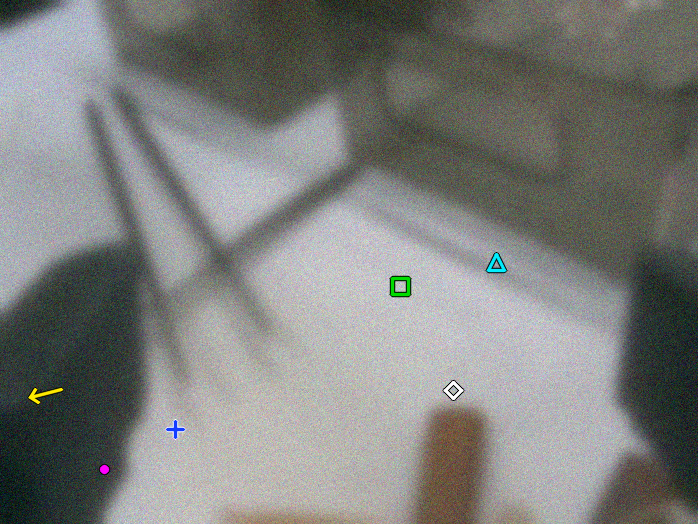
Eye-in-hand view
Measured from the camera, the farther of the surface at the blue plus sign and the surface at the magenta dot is the surface at the blue plus sign.
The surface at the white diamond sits twenty-five centimetres from the camera.
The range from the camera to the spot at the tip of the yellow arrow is seven centimetres.
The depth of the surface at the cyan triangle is twenty-nine centimetres.
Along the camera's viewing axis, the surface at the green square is twenty-nine centimetres out.
